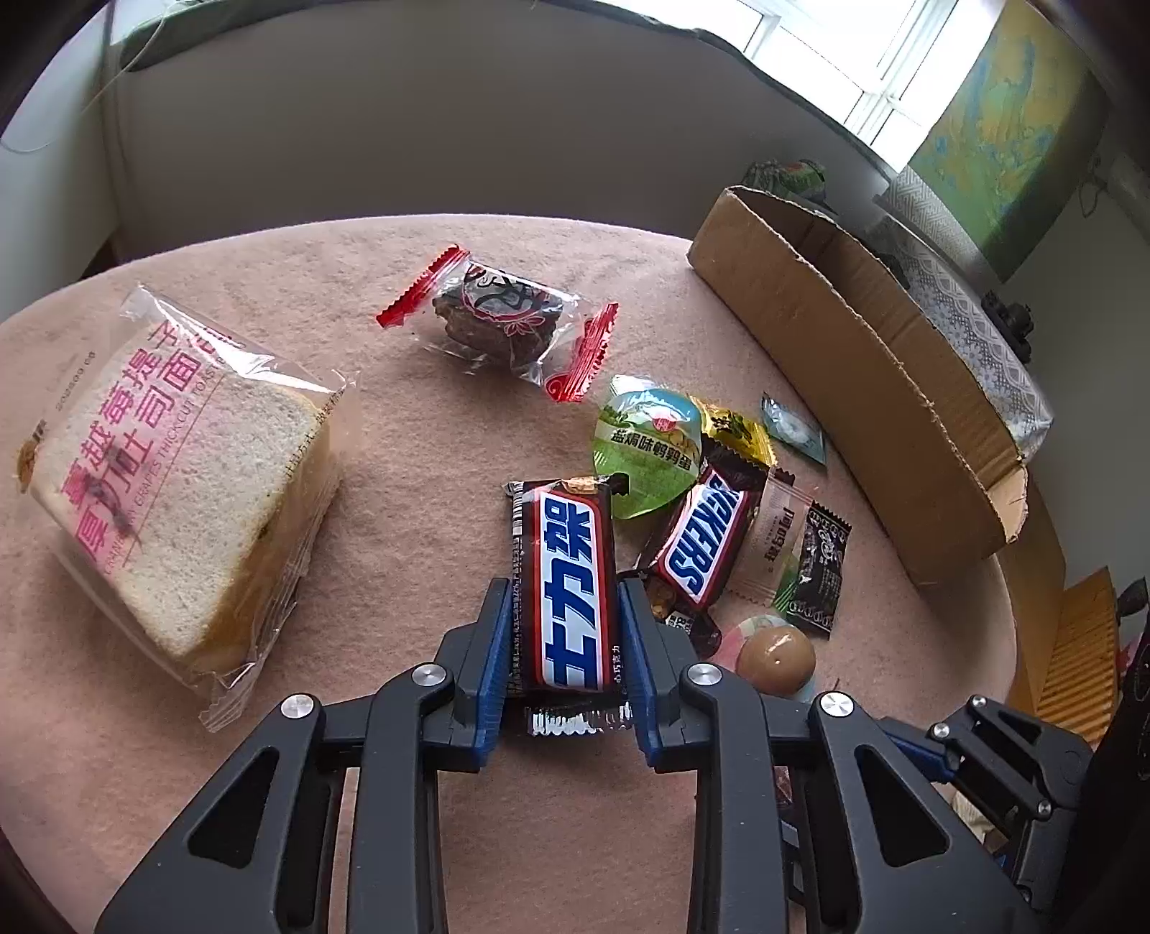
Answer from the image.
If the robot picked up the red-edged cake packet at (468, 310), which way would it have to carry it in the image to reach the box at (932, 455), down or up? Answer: down
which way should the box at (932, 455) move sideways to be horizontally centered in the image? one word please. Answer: left
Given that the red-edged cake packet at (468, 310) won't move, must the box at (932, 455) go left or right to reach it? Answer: left
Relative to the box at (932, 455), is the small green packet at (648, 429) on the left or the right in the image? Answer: left
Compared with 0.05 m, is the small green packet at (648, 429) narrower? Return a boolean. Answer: True
